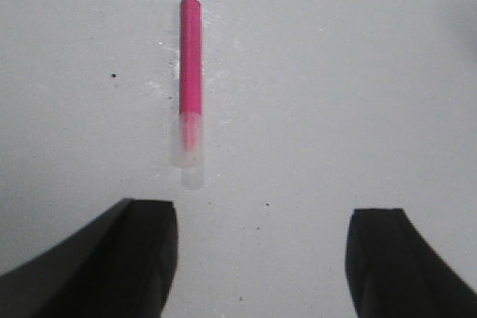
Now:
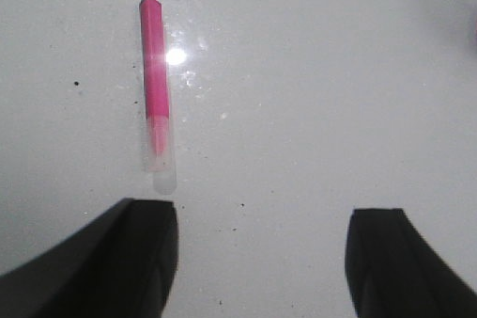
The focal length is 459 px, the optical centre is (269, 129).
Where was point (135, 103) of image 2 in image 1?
[169, 98]
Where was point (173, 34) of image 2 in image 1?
[210, 34]
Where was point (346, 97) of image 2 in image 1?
[375, 106]
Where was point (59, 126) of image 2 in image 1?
[96, 116]
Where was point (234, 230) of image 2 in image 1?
[258, 228]
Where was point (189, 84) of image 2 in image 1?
[223, 83]
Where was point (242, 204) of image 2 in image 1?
[267, 204]
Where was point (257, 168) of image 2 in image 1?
[284, 170]
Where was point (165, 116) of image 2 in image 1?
[198, 113]
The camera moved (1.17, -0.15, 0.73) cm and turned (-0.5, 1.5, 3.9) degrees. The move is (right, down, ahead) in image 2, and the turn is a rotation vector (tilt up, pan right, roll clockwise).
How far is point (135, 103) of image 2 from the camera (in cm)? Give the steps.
Match in image 1: (169, 98)
Lens distortion: small
With the camera's turn undone = (169, 98) rotated by (0.5, -1.5, -3.9) degrees = (154, 101)
Shift in x = 154 - 135 = 19 px
Pixels from centre = 154 - 269 = -115 px
Depth = (focal length × move right - pixels from centre × move ahead) / shift = (459 × 1.17 - (-115) × 0.73) / 19 = (537.03 - (-83.95)) / 19 = 620.98 / 19 = 32.7 cm
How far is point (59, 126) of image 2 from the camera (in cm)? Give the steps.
Match in image 1: (96, 116)
Lens distortion: small
With the camera's turn undone = (96, 116) rotated by (0.5, -1.5, -3.9) degrees = (81, 124)
Shift in x = 81 - 59 = 22 px
Pixels from centre = 81 - 269 = -188 px
Depth = (focal length × move right - pixels from centre × move ahead) / shift = (459 × 1.17 - (-188) × 0.73) / 22 = (537.03 - (-137.24)) / 22 = 674.27 / 22 = 30.6 cm
